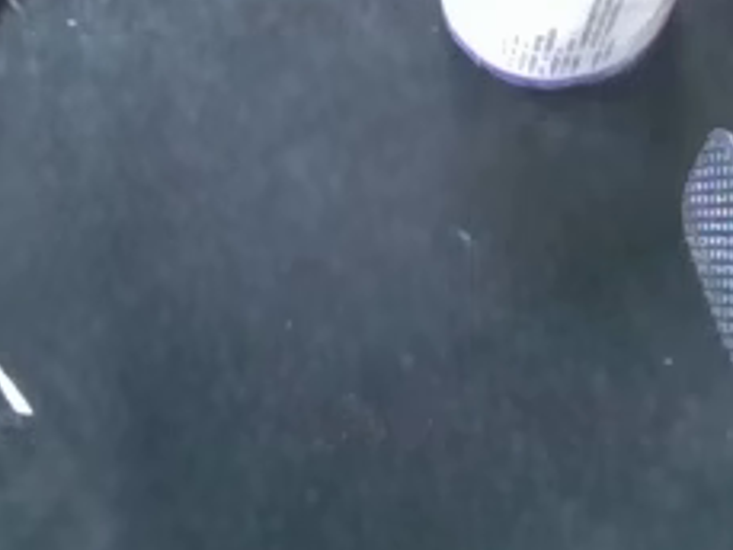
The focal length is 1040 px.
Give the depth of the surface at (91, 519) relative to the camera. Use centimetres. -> approx. 27.9 cm
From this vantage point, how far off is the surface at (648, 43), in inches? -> approx. 11.9 in
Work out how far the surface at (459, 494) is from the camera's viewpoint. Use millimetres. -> approx. 277 mm
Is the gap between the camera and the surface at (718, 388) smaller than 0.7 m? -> yes
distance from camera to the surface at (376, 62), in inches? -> approx. 12.2 in
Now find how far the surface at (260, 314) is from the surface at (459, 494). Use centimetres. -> approx. 7.1 cm
